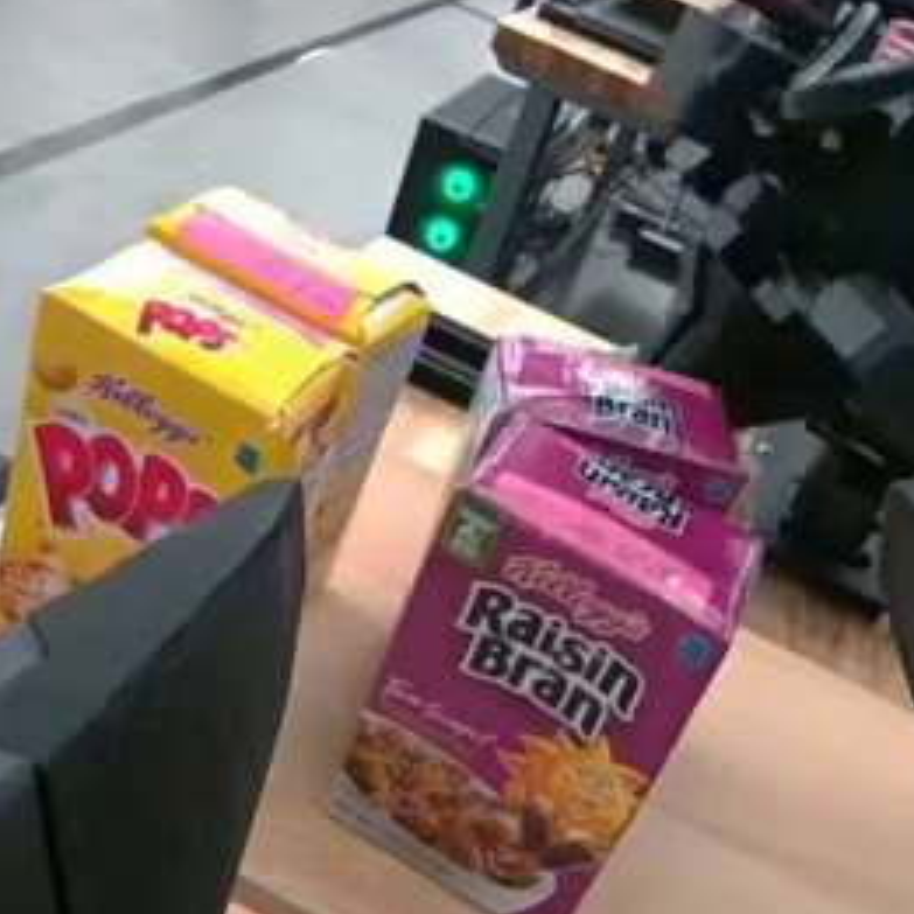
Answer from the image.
**Teleop here, how wide is the box located at (565, 618) so I can set the jaws? Reply in plain English.**
To grasp the box located at (565, 618), the gripper must open about 2.8 in.

**Range to the box located at (565, 618)? Reply in plain English.**
From the lens, the box located at (565, 618) is about 10.4 in away.

